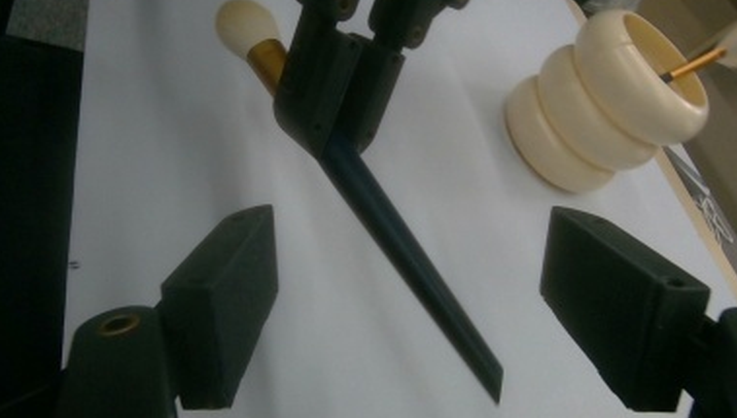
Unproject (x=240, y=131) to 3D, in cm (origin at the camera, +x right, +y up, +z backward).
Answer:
(-6.3, 3.8, -20.8)

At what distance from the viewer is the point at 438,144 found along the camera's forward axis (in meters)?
0.278

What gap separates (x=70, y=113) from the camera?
0.606 ft

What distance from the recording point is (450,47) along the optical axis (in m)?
0.339

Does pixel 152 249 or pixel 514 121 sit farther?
pixel 514 121

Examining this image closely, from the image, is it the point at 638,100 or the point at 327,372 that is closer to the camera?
the point at 327,372

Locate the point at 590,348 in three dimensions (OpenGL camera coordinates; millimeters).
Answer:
(45, -28, -85)

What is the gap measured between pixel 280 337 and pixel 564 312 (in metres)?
0.117

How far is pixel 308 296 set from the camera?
0.616ft

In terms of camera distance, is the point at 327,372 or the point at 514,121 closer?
the point at 327,372

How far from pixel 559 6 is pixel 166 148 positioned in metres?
0.505

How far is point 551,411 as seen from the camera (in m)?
0.225

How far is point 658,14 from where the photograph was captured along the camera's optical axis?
4.732 feet

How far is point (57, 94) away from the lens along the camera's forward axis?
19.0 cm

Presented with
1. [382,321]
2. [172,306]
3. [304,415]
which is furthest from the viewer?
[382,321]

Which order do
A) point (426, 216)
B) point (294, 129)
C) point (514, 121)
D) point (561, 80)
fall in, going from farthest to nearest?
point (514, 121) → point (561, 80) → point (426, 216) → point (294, 129)

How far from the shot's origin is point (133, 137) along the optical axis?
18.1cm

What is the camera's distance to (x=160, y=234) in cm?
16.9

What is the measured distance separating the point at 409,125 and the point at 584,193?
0.168 metres

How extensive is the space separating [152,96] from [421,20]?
5.10 inches

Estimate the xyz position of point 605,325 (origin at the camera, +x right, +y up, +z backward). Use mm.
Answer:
(45, -22, -80)

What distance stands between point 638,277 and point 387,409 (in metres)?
0.139

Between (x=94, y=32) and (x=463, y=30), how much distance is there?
0.280m
